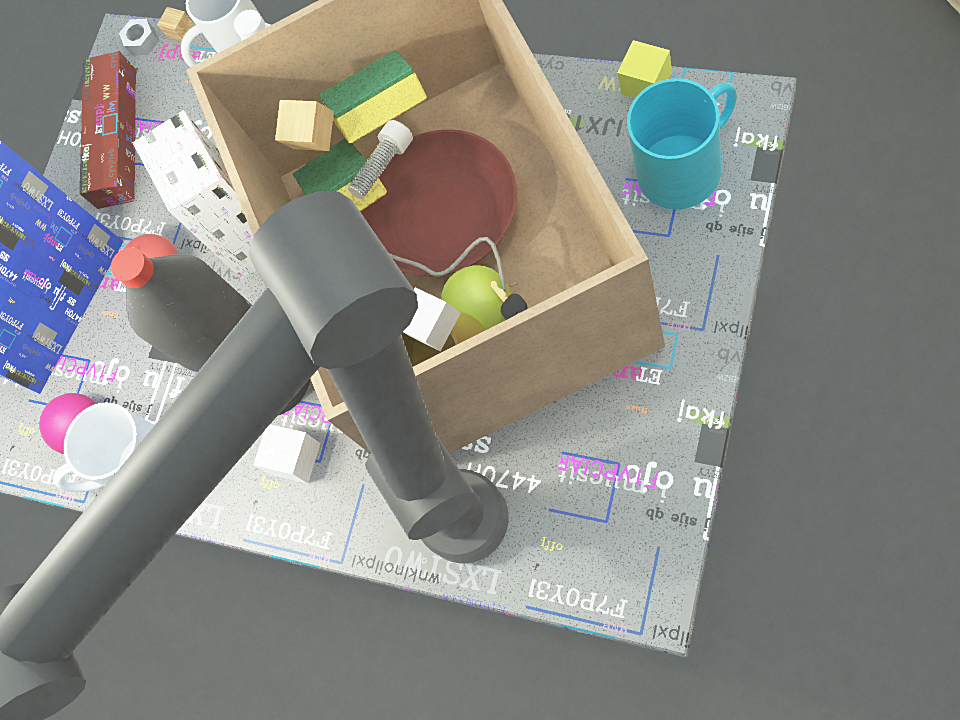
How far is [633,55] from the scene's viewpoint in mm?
1201

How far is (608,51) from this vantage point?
211.9 cm

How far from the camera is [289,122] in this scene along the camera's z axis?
3.575 ft

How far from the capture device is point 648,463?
1100mm

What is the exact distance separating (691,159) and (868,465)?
0.880 metres

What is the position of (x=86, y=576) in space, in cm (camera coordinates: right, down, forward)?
(-24.1, 13.2, 68.9)

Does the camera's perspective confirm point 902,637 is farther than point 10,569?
No

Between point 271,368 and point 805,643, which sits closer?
point 271,368

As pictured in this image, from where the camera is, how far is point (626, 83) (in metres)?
1.211

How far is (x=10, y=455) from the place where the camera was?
1.259m

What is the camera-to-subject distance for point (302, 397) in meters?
1.202

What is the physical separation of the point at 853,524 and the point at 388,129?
1036 millimetres

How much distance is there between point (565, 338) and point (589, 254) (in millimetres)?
201

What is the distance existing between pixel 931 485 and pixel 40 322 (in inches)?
51.52

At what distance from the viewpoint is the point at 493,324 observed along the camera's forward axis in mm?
1123

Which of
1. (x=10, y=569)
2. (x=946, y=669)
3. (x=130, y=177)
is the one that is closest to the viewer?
(x=130, y=177)

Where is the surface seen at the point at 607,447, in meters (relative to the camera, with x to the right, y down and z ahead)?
(0.126, 0.087, 1.114)
